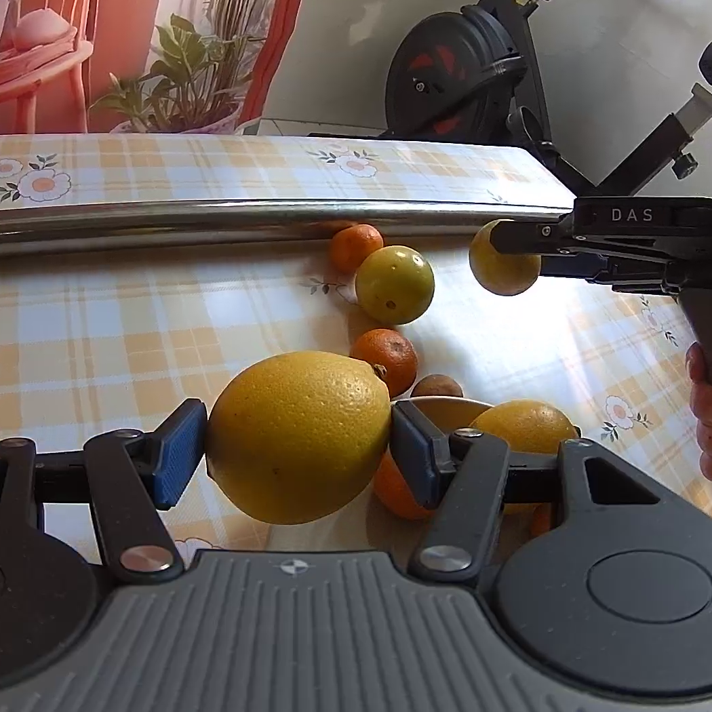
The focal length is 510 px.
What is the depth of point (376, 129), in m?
1.60
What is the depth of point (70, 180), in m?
0.33
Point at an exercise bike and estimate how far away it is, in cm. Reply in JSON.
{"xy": [465, 79], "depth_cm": 113.4}
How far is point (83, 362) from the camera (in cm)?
23.3
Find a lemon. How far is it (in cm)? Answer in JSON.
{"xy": [299, 428], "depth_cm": 12.4}
